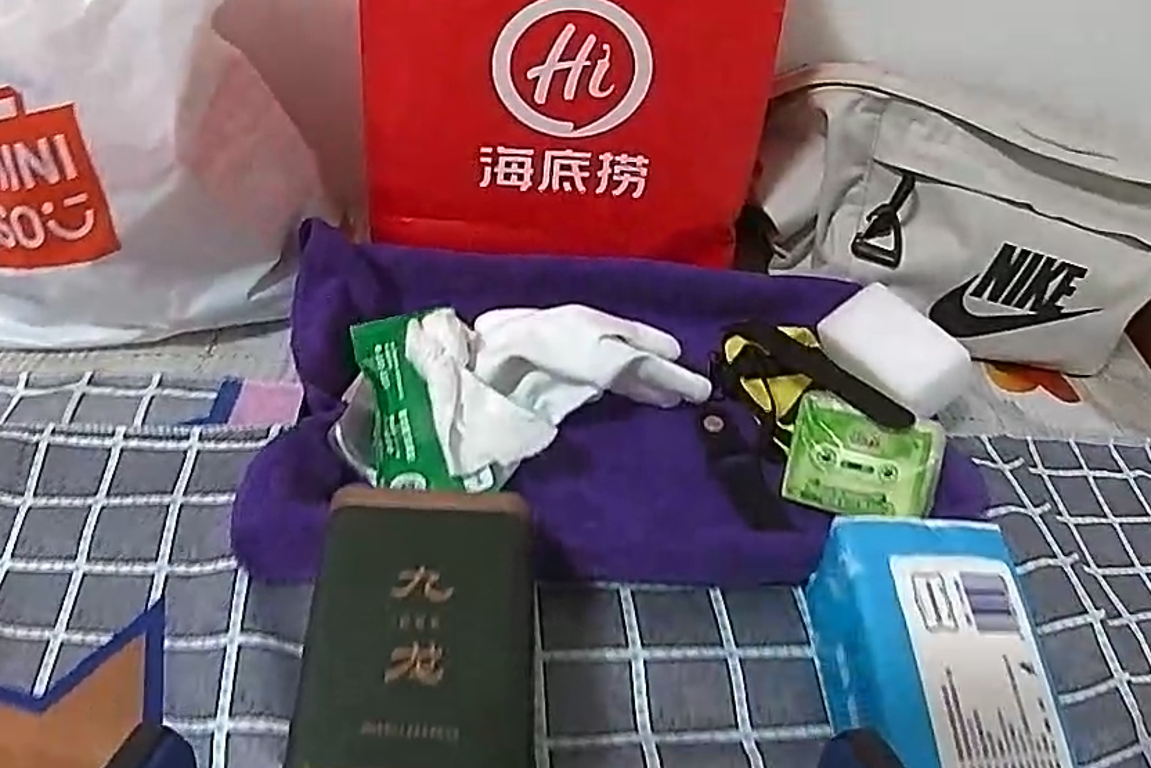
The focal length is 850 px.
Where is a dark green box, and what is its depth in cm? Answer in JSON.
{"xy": [418, 653], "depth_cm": 27.7}
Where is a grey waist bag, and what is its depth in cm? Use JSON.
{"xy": [978, 211], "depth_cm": 44.8}
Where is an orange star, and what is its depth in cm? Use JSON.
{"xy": [38, 750], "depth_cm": 29.7}
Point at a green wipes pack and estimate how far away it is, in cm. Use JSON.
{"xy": [404, 418], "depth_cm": 40.3}
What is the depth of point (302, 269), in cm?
44.8
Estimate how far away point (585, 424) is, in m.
0.439
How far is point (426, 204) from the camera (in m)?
0.475
